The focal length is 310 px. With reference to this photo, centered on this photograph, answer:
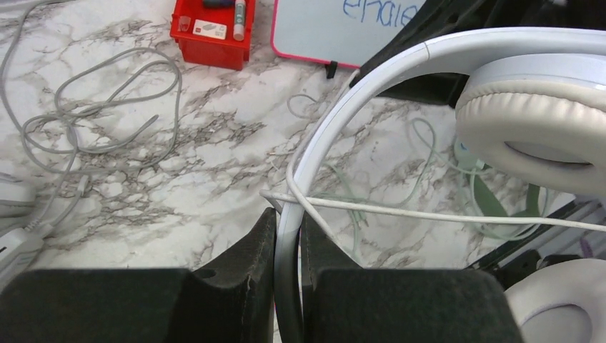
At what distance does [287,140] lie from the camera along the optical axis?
1.788 ft

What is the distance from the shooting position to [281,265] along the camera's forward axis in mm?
110

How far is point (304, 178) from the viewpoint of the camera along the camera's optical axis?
11.6 centimetres

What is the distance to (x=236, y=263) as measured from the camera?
0.081 metres

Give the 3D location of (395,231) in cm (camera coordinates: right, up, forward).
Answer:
(15.8, -10.0, 54.4)

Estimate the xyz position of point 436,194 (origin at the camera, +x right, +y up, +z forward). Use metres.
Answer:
(0.248, -0.036, 0.582)

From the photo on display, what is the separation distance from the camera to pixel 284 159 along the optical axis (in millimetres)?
534

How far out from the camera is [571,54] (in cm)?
11.1

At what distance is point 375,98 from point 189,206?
0.397 meters

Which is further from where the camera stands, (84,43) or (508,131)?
(84,43)

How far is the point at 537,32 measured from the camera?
118 millimetres

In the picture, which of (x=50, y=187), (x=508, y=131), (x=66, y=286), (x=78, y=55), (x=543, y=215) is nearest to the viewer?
(x=66, y=286)

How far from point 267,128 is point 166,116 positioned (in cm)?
16.8

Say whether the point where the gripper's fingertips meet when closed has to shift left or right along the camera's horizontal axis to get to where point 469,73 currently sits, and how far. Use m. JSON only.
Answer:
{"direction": "right", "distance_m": 0.081}

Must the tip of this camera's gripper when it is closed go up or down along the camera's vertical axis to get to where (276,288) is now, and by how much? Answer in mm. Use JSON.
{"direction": "down", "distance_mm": 21}

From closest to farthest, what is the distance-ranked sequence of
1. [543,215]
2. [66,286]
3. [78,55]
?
[66,286], [78,55], [543,215]

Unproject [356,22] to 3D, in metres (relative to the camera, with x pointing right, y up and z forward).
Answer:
(0.090, 0.270, 0.544)

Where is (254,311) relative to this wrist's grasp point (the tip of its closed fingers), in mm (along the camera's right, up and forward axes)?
(-4, -11, -81)

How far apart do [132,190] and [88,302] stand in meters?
0.499

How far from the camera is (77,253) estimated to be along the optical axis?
430 millimetres

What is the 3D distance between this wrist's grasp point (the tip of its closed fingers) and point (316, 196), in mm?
379

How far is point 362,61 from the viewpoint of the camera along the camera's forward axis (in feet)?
1.908

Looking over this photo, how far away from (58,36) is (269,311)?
0.632m

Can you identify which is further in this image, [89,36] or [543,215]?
[543,215]

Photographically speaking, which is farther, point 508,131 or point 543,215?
point 543,215

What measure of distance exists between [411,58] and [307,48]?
0.475m

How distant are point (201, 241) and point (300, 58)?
1.185 ft
